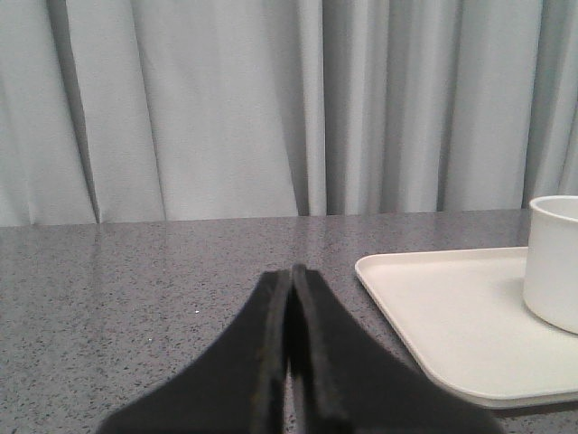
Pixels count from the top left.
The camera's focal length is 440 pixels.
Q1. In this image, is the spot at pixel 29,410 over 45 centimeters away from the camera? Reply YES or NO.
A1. NO

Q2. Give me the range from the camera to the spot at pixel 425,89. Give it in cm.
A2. 63.5 centimeters

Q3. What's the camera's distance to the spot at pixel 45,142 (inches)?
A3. 22.6 inches

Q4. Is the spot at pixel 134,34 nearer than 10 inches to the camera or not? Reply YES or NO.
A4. NO

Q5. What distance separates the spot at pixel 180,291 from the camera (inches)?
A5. 16.1 inches

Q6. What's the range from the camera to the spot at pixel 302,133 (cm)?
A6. 64.5 centimeters

